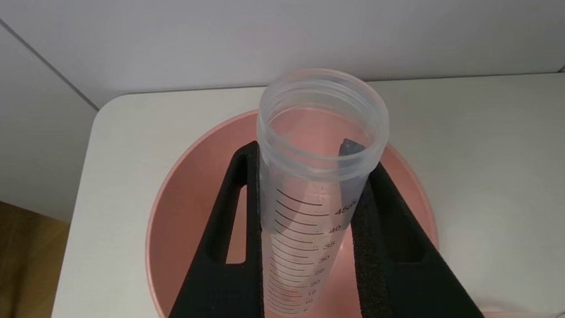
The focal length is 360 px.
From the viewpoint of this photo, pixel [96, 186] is 29.0 centimeters away.
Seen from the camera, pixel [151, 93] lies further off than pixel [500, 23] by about 7.5 centimeters.
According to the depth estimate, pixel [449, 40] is 25.7 centimeters from the camera.
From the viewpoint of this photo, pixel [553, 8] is 23.1 centimeters away.
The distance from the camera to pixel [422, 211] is 18.5 centimeters.
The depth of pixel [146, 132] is 30.4 centimeters.
